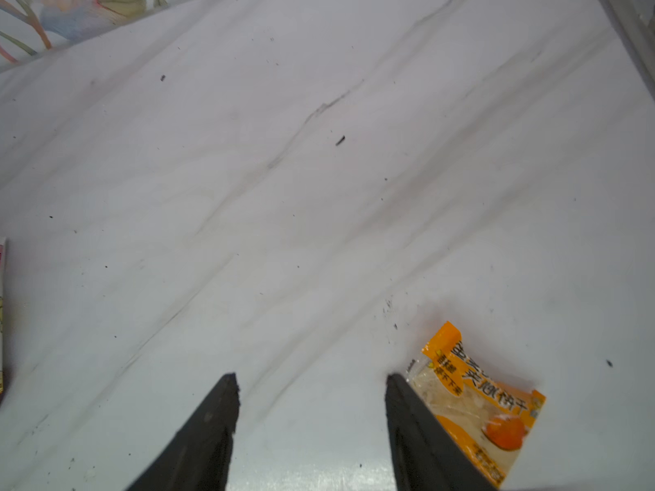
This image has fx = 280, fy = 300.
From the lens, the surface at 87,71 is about 36.1 centimeters away.
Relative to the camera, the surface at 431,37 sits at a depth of 30.6 centimeters.
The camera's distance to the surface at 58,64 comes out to 37.2 centimeters.
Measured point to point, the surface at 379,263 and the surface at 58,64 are 53.3 centimeters apart.
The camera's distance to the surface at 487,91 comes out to 28.8 centimeters.
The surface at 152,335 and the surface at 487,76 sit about 43.0 centimeters from each other.
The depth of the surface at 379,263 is 26.8 centimeters.
